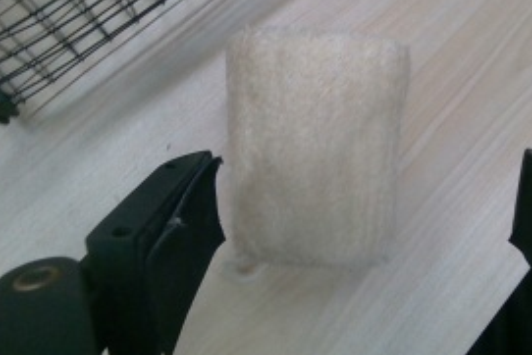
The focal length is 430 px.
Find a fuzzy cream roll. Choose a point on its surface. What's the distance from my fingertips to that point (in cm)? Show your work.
Where the fingertips would meet: at (362, 177), depth ≈ 11.4 cm
Fuzzy cream roll: at (319, 83), depth ≈ 12.9 cm
Forward = object depth − fingertip depth = 12.9 − 11.4 = 1.5 cm
Right of the fingertips ≈ -1.2 cm
Down from the fingertips ≈ -2.7 cm
Distance = √(forward² + right² + down²) = √(1.5² + (-1.2)² + (-2.7)²) = 3.3 cm
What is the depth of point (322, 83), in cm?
12.9
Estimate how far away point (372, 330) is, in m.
0.19
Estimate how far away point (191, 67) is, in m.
0.18
